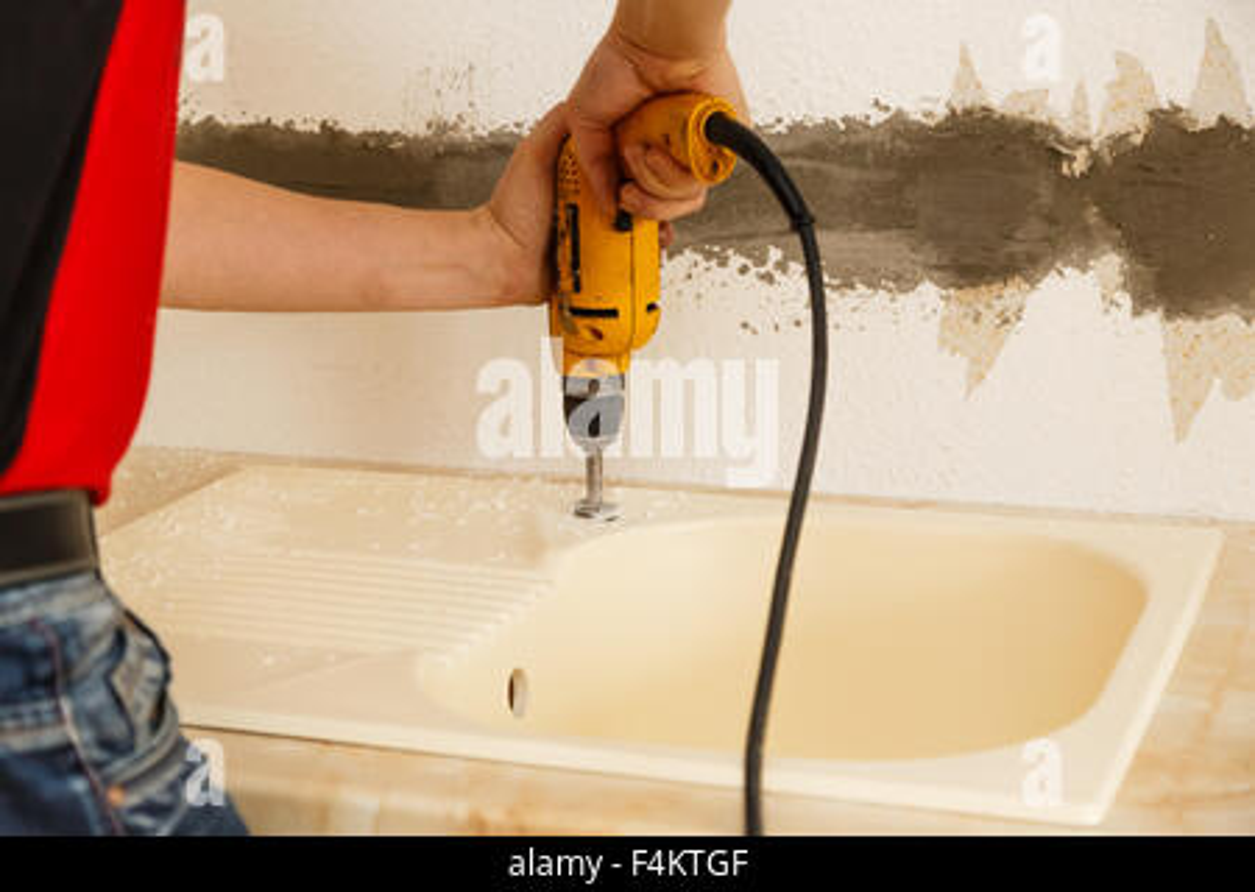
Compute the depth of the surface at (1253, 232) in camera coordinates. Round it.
About 62 in.
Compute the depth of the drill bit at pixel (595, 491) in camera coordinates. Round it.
About 64 in.
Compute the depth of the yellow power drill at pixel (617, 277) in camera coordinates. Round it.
About 59 in.
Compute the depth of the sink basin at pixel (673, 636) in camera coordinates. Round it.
About 64 in.
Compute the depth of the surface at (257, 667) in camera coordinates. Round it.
About 53 in.
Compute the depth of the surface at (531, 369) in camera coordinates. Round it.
About 69 in.
